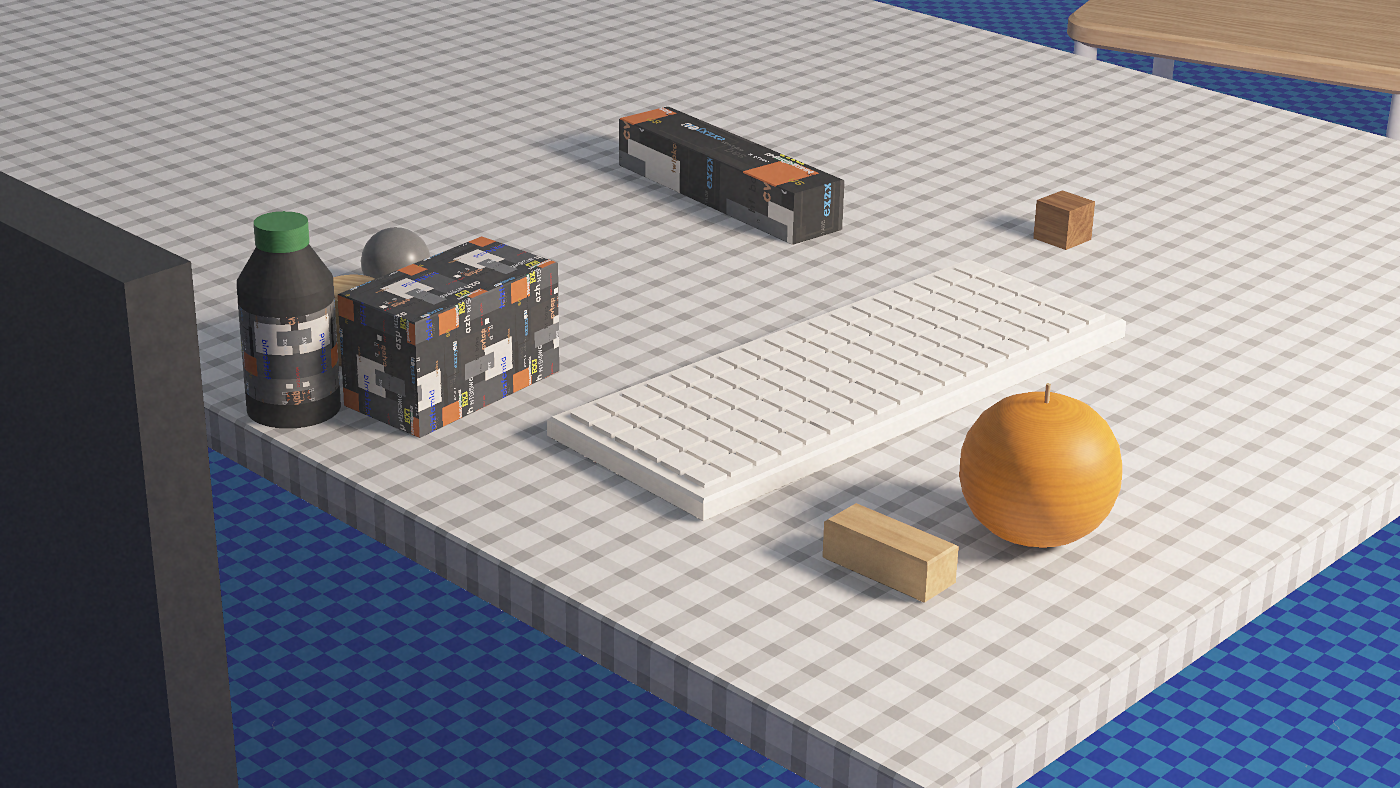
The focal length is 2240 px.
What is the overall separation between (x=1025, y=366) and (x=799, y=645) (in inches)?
12.94

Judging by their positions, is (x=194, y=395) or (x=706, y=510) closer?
(x=194, y=395)

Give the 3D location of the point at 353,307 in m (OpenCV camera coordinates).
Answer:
(-0.195, -0.049, 1.262)

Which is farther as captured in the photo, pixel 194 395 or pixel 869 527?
pixel 869 527

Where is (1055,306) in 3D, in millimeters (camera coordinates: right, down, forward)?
(222, -55, 1403)

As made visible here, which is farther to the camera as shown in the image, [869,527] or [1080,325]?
[1080,325]

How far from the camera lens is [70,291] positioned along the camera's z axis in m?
0.582

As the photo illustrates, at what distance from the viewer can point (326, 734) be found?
6.995 feet

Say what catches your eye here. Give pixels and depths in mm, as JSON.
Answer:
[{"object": "box", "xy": [449, 335], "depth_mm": 1258}]

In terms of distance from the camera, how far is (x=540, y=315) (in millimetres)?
1316

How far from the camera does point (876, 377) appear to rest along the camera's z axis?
1306 millimetres

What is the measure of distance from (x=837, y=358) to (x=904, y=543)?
0.231 metres

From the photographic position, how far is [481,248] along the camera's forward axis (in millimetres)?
1331

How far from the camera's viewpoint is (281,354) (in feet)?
4.108

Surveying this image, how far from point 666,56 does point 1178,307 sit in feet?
2.021

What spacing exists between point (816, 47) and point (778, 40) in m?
0.037

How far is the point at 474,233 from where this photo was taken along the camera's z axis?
1.541 meters

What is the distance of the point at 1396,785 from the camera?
6.846 feet
